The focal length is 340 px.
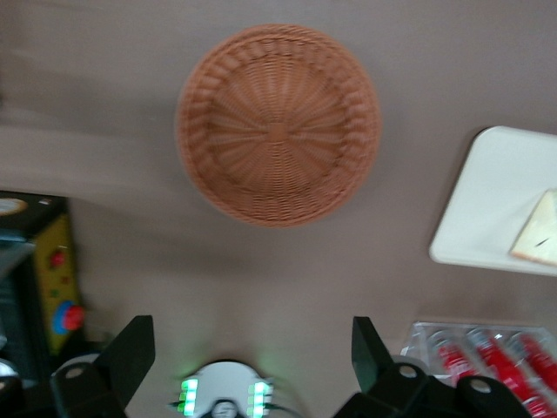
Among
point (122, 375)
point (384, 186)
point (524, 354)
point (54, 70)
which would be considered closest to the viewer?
point (122, 375)

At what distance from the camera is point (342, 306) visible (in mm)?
704

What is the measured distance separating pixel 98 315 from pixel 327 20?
67.6cm

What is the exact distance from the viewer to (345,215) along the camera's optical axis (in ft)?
2.01

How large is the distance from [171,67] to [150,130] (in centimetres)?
10.1

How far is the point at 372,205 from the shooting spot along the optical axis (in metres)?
0.61

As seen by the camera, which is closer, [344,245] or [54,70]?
[54,70]

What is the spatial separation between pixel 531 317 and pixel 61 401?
922mm

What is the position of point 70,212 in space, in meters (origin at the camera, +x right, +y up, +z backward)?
(-0.361, 0.001, -0.577)

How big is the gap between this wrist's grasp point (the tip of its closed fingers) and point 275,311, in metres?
0.56

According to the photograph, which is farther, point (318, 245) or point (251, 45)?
point (318, 245)

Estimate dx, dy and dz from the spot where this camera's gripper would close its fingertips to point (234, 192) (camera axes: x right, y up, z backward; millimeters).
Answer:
(-64, 86, -390)

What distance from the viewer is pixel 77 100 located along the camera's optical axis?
50.3 cm

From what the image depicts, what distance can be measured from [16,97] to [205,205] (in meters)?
0.32

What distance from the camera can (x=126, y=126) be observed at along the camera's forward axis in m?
0.52

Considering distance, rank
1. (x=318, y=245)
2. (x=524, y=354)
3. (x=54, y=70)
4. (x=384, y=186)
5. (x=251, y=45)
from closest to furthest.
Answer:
(x=251, y=45) → (x=54, y=70) → (x=384, y=186) → (x=318, y=245) → (x=524, y=354)

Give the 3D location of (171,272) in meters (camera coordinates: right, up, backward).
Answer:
(-0.209, -0.112, -0.642)

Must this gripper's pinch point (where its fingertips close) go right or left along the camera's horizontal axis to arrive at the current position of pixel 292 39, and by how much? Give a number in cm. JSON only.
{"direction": "right", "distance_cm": 2.8}

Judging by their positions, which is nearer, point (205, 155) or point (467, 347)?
point (205, 155)

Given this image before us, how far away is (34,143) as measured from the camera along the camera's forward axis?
52.5 cm

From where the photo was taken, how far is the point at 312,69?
0.49 metres

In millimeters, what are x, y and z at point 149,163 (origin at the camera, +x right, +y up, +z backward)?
(-215, 82, -549)

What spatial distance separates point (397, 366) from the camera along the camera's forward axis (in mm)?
106

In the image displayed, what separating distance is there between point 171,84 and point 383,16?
1.057ft

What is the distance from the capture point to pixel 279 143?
53.4 cm

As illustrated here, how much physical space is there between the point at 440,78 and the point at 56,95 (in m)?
0.58

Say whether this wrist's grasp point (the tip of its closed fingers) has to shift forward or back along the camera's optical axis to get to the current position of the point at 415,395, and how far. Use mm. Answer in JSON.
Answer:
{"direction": "back", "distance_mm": 70}
